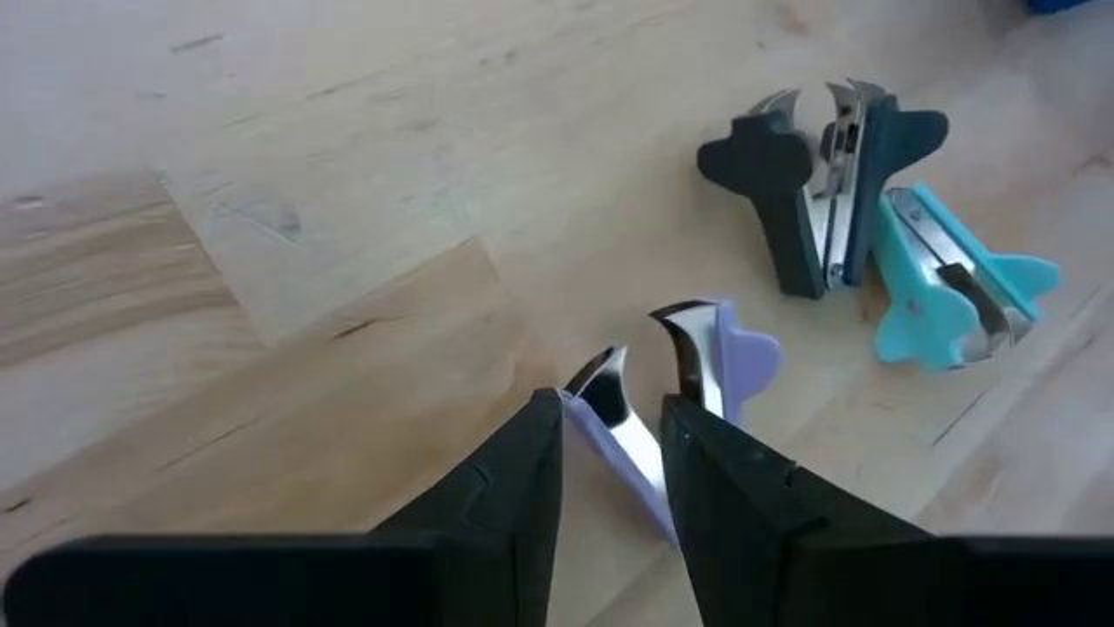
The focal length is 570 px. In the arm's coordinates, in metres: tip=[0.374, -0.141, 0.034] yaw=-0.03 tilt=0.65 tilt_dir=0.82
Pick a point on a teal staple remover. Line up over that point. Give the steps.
Teal staple remover: pixel (965, 289)
Where the gripper would land: (582, 413)
Error right in the image ≈ 0.117 m
Error up in the image ≈ 0.034 m
Image right, in the arm's axes = (cos(yaw), sin(yaw)) = (cos(-0.03), sin(-0.03)) = (1.000, -0.030)
Image up, in the arm's axes = (-sin(yaw), cos(yaw)) = (0.030, 1.000)
Move = error right × image right + error up × image up = 0.117 × (1.000, -0.030) + 0.034 × (0.030, 1.000) = (0.118, 0.030) m
Target = tip + move = (0.374, -0.141) + (0.118, 0.030) = (0.492, -0.111) m
Distance to move = √(0.118² + 0.030²) = 0.122 m
Already lined up (within 0.02 m)? 0.122 ≥ 0.02, so no
